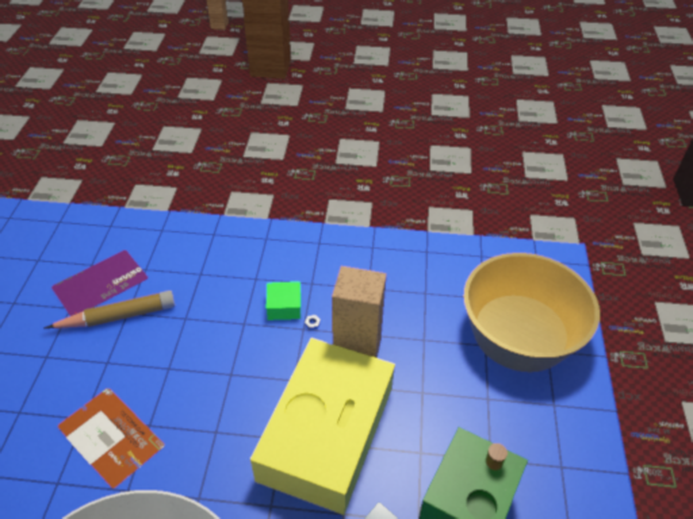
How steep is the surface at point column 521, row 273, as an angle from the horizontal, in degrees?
72 deg
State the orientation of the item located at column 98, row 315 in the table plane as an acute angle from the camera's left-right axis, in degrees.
18 deg
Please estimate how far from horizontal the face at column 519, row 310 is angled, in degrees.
0 deg
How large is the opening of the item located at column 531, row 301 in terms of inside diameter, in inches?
5 inches
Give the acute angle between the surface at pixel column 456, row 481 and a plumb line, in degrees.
90 deg
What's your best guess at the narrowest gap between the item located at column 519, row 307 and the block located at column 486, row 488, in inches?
4 inches
